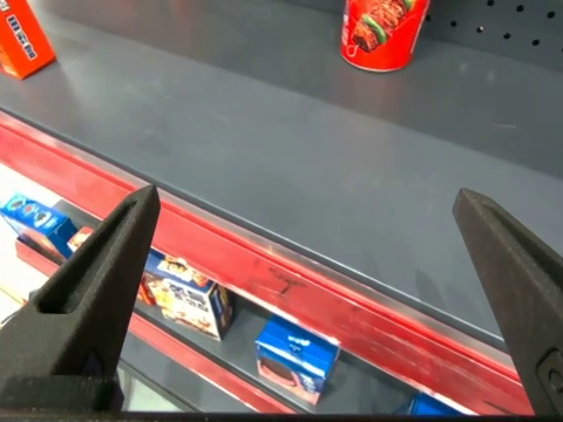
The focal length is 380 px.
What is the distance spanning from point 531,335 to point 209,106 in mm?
309

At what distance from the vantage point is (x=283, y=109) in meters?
0.344

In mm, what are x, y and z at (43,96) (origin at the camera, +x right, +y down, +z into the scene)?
(-216, -104, 345)

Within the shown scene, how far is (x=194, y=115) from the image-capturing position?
334 millimetres

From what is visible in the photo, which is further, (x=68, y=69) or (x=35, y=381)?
(x=68, y=69)

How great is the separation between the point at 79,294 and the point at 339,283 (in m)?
0.194

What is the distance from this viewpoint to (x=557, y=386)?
0.078 m

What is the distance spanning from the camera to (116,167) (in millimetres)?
297

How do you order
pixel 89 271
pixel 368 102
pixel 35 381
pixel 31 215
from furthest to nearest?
pixel 31 215 → pixel 368 102 → pixel 89 271 → pixel 35 381

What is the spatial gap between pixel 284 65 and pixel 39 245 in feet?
1.931

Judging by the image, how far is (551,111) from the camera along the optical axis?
14.33 inches

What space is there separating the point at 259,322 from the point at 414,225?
402mm

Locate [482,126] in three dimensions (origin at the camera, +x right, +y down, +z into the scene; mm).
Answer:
(182, -77, 345)

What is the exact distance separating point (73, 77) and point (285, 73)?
204mm

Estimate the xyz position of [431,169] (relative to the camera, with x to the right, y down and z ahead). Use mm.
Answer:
(121, -34, 309)

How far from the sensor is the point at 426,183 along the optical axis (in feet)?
0.980

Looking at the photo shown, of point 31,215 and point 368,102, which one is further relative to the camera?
point 31,215

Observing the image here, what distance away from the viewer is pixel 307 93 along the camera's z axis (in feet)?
1.180

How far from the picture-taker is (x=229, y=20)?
0.440 meters

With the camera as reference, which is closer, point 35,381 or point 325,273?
point 35,381

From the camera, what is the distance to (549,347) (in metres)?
0.080

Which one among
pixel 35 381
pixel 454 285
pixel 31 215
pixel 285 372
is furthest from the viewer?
pixel 31 215

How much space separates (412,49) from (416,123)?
89mm
